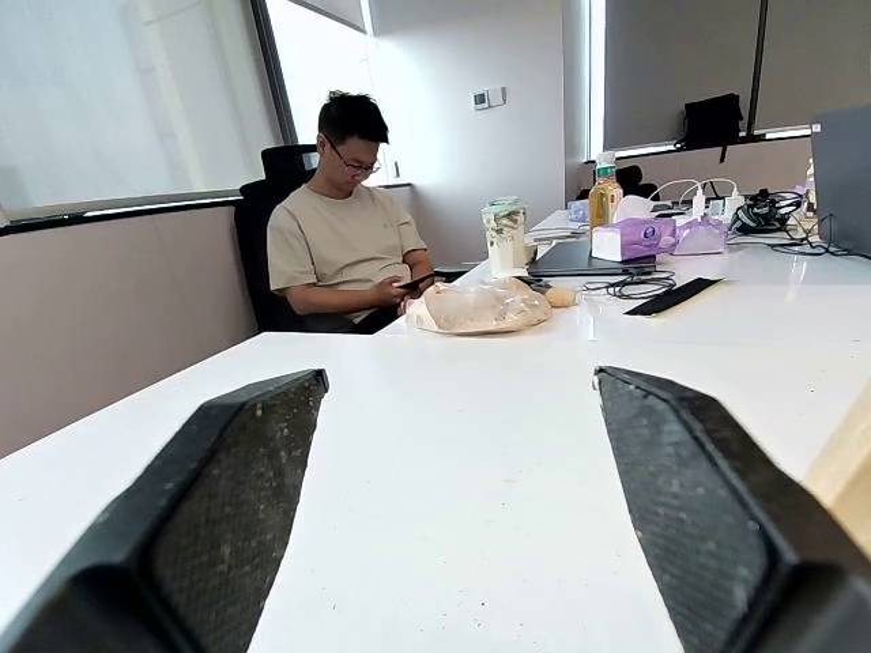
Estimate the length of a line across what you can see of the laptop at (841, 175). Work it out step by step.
Actual size: about 22.4 cm
Endpoints: (841, 110), (841, 246)
Apparent size = 246 - 110 = 136 px
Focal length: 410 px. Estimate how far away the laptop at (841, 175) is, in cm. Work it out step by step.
Distance = focal length * actual size / apparent size = 410 * 22.4 / 136 = 67.5 cm
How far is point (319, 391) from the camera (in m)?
0.10
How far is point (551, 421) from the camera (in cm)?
33.6
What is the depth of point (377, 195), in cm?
126.7
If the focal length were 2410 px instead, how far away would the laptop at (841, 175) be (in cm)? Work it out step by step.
Distance = focal length * actual size / apparent size = 2410 * 22.4 / 136 = 396.9 cm
